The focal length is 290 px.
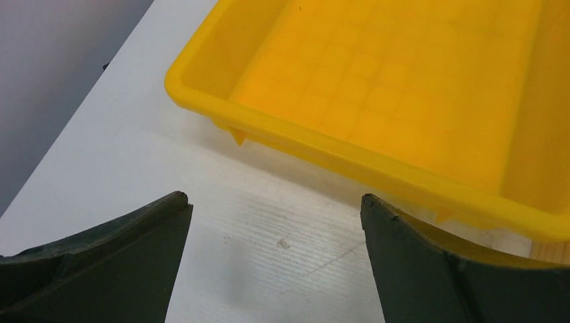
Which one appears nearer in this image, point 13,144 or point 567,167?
point 567,167

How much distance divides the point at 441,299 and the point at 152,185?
219mm

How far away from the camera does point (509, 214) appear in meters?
0.143

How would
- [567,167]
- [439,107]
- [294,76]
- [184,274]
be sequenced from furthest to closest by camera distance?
1. [294,76]
2. [439,107]
3. [184,274]
4. [567,167]

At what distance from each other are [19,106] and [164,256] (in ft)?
0.870

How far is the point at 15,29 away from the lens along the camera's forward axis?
25.1 centimetres

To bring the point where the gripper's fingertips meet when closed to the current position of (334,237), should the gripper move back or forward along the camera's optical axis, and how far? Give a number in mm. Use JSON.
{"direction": "forward", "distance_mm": 53}

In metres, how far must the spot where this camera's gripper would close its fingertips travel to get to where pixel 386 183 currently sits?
0.066

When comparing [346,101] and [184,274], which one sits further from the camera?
[346,101]

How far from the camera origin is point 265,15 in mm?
268

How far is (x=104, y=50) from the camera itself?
328 millimetres

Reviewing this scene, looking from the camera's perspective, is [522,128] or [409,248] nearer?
[409,248]

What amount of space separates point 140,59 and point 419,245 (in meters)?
0.307

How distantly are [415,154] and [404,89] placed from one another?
5.8 centimetres

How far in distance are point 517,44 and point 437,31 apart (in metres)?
0.065

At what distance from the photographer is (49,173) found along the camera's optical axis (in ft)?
0.822

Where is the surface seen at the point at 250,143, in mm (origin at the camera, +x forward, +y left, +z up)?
(238, 27, 17)

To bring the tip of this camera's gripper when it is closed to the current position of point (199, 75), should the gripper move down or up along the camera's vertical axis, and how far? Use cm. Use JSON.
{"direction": "up", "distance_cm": 8.3}

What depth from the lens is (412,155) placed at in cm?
21.7

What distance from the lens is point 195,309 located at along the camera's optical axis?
0.194 meters

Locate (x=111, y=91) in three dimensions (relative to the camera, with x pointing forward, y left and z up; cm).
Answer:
(28.0, 16.7, 7.1)

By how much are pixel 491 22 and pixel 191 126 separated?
0.278 meters

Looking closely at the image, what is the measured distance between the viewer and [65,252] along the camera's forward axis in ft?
0.233

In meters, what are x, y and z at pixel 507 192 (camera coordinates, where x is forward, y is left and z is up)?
(0.195, -0.152, -0.018)

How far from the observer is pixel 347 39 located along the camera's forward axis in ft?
0.870

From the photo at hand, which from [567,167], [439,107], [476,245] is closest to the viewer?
[476,245]

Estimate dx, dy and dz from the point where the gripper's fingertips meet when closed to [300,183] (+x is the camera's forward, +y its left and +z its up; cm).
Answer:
(7.1, -1.8, 0.3)
